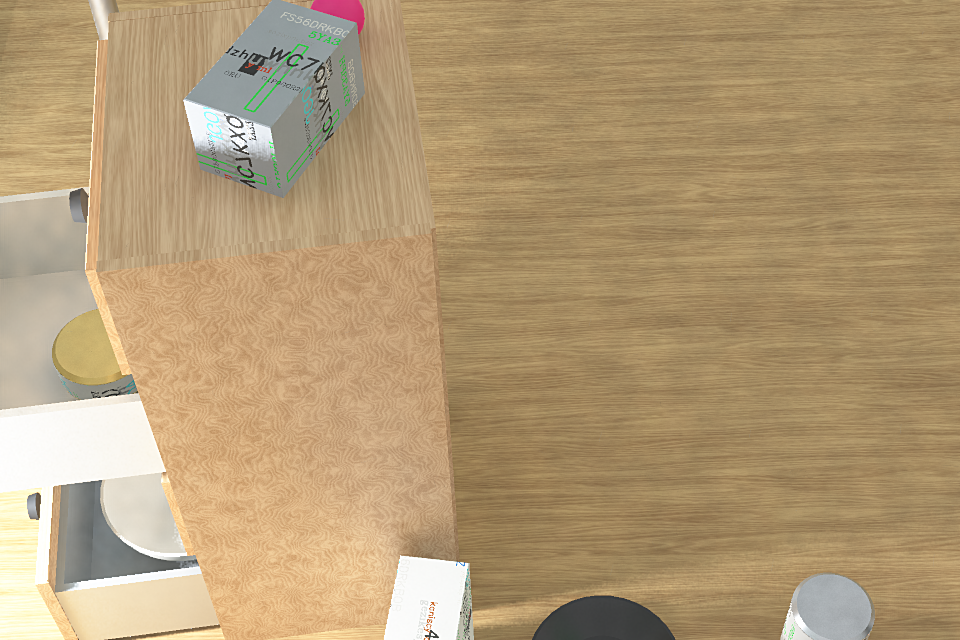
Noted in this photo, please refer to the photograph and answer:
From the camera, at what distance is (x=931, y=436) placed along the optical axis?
1540 mm

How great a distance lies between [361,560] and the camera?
1318mm

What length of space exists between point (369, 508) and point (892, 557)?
0.55m

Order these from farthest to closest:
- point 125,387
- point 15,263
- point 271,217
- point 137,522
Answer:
1. point 137,522
2. point 15,263
3. point 125,387
4. point 271,217

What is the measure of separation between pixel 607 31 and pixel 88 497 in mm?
958

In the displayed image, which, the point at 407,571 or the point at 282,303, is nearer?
the point at 282,303

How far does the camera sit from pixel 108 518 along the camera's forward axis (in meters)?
1.42

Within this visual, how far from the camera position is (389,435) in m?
1.17

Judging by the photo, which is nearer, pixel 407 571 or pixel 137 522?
pixel 407 571

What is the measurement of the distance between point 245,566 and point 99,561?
23.3 cm

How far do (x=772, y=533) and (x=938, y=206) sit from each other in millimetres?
523

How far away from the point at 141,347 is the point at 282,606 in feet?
1.34

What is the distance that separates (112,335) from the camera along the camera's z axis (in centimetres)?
105.6

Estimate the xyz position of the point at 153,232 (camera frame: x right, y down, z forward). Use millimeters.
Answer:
(-227, -61, 1003)

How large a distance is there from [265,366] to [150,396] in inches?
3.62

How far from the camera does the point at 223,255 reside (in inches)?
38.84

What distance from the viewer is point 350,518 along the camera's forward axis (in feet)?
4.14

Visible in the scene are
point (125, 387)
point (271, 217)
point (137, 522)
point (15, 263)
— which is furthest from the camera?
point (137, 522)

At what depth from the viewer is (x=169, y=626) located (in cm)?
139.9

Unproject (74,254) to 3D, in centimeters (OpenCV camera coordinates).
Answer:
(-37.3, -6.0, 132.5)

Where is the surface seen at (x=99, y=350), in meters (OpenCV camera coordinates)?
(-0.326, 0.026, 1.235)

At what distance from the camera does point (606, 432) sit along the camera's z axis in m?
1.55
